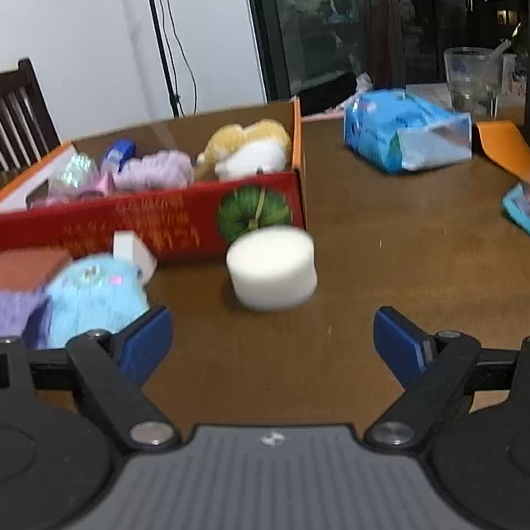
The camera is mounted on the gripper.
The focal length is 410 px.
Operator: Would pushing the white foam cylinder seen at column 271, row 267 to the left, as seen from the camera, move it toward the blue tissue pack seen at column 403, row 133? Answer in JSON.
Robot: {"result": "no"}
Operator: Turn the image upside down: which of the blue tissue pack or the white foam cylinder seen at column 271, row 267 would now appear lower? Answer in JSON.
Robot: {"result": "the blue tissue pack"}
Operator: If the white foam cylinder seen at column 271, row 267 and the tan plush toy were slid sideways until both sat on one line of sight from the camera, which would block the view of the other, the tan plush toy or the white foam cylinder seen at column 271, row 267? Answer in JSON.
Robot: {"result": "the white foam cylinder"}
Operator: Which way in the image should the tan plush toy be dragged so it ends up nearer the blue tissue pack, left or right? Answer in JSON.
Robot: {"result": "right"}
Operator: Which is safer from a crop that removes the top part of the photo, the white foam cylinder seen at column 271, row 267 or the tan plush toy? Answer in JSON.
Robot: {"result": "the white foam cylinder"}
